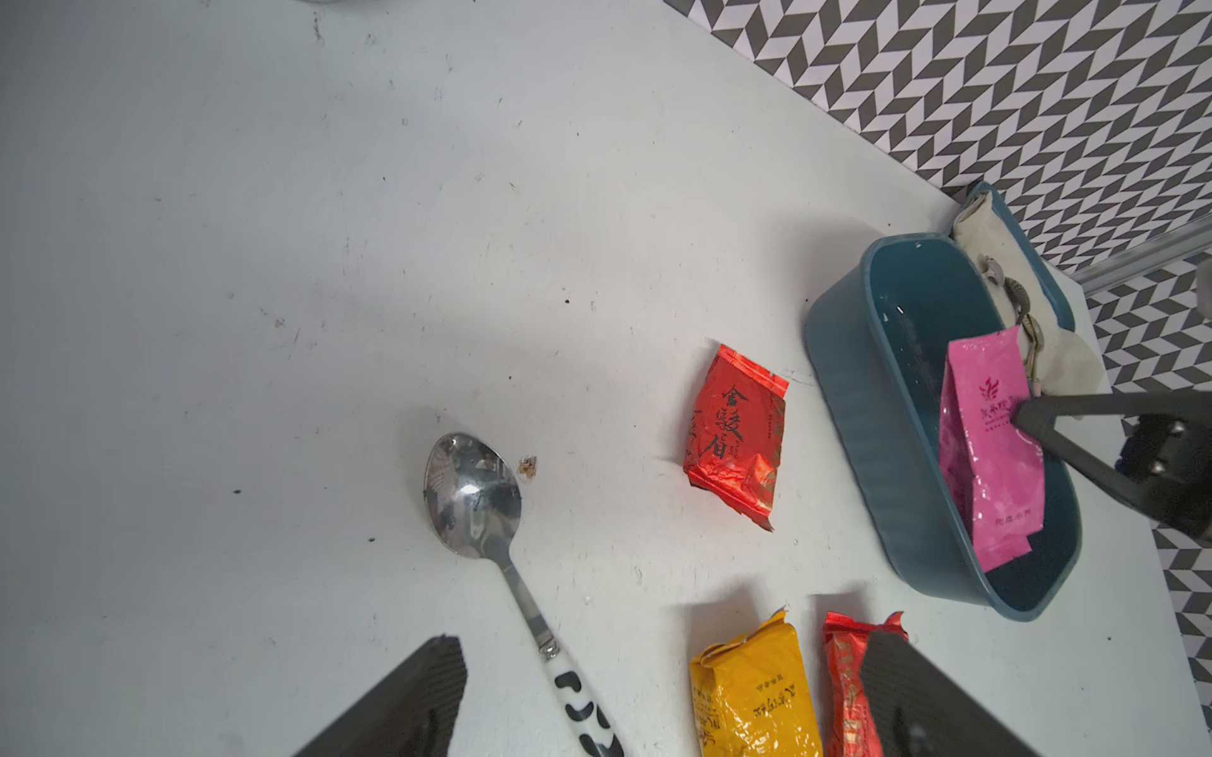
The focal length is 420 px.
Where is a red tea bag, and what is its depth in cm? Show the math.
Pixel: (734, 445)
Edges: (727, 504), (743, 357)
Size in the image = √((743 − 727)² + (504 − 357)²) = 148 px
True size ≈ 8.5 cm
Distance = focal length × true size ÷ size in the image = 420 × 8.5 ÷ 148 = 24.1 cm
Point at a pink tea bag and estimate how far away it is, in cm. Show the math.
Pixel: (991, 461)
Edges: (968, 339), (1009, 560)
Size in the image = √((1009 − 968)² + (560 − 339)²) = 225 px
True size ≈ 13.2 cm
Distance = focal length × true size ÷ size in the image = 420 × 13.2 ÷ 225 = 24.6 cm
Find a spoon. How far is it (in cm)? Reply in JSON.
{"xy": [473, 498], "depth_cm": 17.2}
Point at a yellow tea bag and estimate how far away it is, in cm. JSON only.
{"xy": [755, 716], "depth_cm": 19.6}
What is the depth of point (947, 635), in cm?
30.4
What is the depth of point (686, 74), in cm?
35.0
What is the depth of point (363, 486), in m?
0.170
